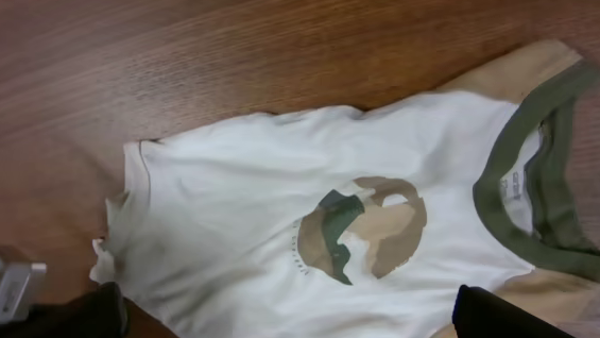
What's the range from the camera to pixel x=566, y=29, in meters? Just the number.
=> 0.197
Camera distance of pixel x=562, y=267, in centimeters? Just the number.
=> 22.0
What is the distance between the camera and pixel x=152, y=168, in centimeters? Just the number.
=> 27.6
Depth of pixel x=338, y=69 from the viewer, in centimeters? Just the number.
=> 23.0
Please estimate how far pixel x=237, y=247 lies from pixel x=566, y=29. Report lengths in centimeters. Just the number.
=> 25.7
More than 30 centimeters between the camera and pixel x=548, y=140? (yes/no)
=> no
